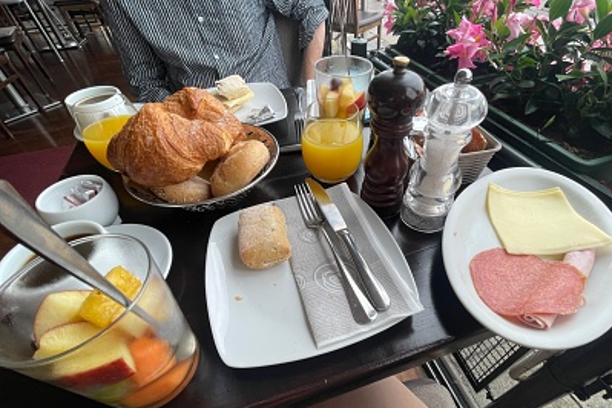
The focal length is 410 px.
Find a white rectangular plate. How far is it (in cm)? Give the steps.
Pixel: (270, 301)
Edges: (210, 316), (408, 267)
Apparent size = √((408 - 210)² + (316 - 267)²) = 204 px
Real size ≈ 17.8 cm
Depth = focal length · real size / apparent size = 410 · 17.8 / 204 = 35.8 cm
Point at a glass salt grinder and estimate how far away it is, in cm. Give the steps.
Pixel: (442, 152)
Edges: (419, 230), (467, 69)
Apparent size = √((467 - 419)² + (230 - 69)²) = 168 px
Real size ≈ 16.6 cm
Depth = focal length · real size / apparent size = 410 · 16.6 / 168 = 40.5 cm
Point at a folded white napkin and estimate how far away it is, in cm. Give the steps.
Pixel: (329, 278)
Edges: (295, 198), (371, 333)
Apparent size = √((371 - 295)² + (333 - 198)²) = 155 px
Real size ≈ 14.1 cm
Depth = focal length · real size / apparent size = 410 · 14.1 / 155 = 37.3 cm
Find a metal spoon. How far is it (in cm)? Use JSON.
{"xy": [43, 238], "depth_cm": 23.8}
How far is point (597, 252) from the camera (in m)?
0.379
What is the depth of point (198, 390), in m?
0.316
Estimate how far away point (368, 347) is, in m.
0.335
